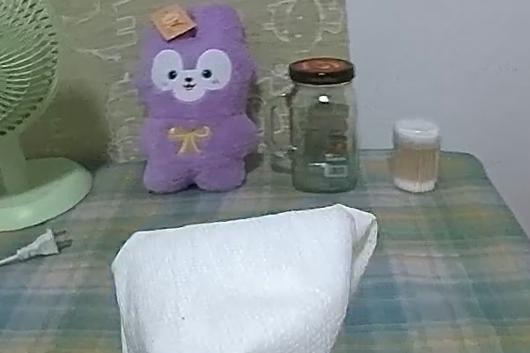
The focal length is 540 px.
<question>Could you estimate how far the purple plush is from the camera? Round it.</question>
<answer>23in</answer>
<question>Give your best guess for how wide the purple plush is. Round it.</question>
<answer>5in</answer>
